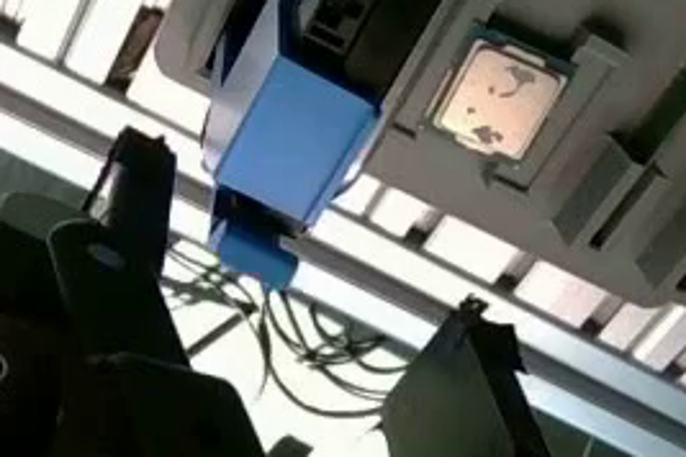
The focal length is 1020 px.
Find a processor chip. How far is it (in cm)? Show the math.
Pixel: (497, 103)
Edges: (471, 150), (527, 51)
Span in the image = √((527 − 471)² + (150 − 51)²) = 114 px
Actual span ≈ 3.4 cm
Depth = focal length × actual span / span in the image = 1020 × 3.4 / 114 = 30.4 cm
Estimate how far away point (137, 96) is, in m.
0.34
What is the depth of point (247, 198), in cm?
19.5
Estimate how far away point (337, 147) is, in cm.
18.4
